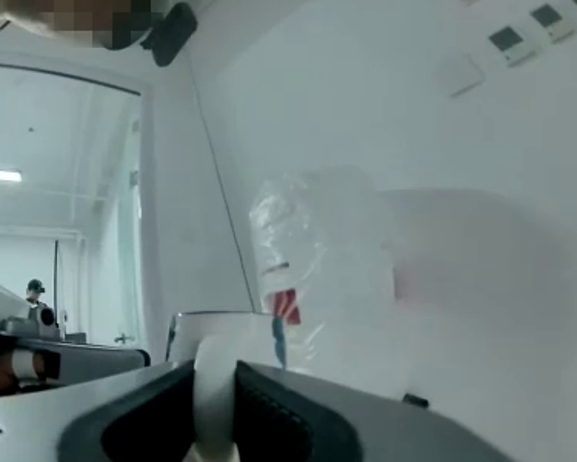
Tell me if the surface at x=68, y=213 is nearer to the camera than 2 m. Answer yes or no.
No
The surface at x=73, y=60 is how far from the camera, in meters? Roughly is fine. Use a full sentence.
Looking through the camera, the surface at x=73, y=60 is about 0.71 m away.
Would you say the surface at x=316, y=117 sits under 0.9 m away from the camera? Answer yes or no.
Yes
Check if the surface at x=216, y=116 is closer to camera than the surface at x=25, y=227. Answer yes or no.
Yes
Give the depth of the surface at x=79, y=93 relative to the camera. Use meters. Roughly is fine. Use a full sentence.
The camera's distance to the surface at x=79, y=93 comes out to 1.64 m.
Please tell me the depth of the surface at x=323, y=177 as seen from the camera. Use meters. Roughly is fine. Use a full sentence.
In camera coordinates, the surface at x=323, y=177 has a depth of 0.37 m.
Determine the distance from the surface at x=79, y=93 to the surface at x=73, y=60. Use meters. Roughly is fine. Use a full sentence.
The real-world distance between the surface at x=79, y=93 and the surface at x=73, y=60 is approximately 1.59 m.
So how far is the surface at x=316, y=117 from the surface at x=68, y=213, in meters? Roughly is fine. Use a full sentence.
Taking depth into account, the surface at x=316, y=117 and the surface at x=68, y=213 are 4.16 m apart.
